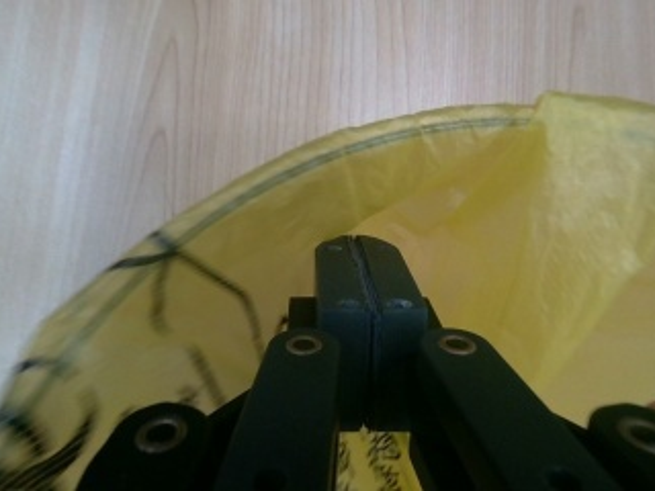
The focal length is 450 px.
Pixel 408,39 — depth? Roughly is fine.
24 centimeters

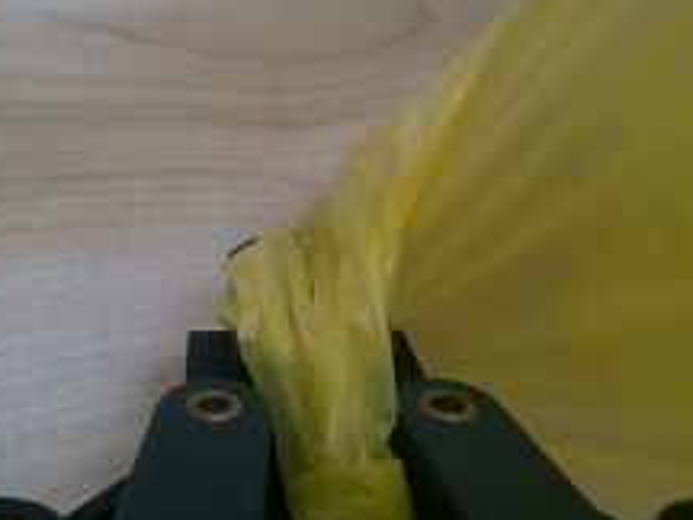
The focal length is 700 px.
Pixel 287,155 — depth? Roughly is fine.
15 centimeters

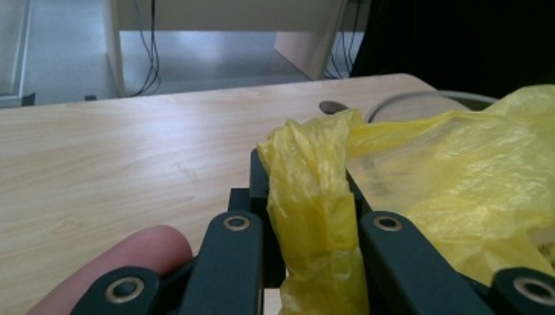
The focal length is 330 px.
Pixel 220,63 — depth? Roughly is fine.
211 centimeters

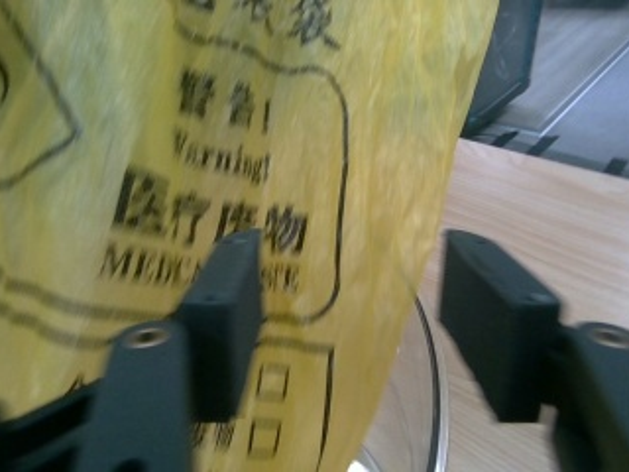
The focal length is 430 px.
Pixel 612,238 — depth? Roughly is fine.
33 centimeters

